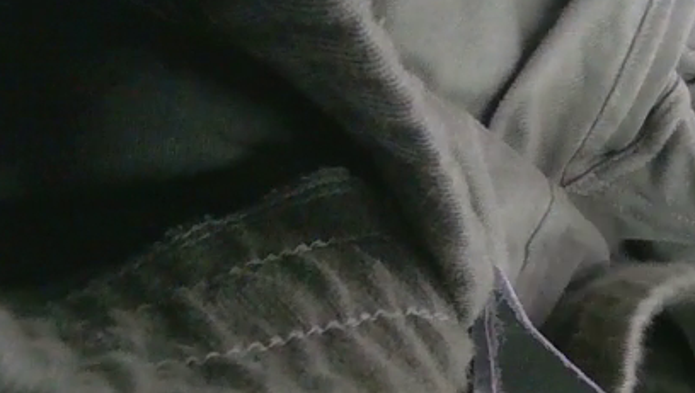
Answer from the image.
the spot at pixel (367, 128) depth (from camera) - 5.2 in
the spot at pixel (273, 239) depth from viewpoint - 4.9 in
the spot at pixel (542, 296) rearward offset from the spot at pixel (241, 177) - 1.5 in
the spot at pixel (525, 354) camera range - 3.6 in
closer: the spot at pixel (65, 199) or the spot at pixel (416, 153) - The spot at pixel (416, 153)
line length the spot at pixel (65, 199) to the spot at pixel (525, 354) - 4.2 in
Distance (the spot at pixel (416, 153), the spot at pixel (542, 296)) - 3.4 in
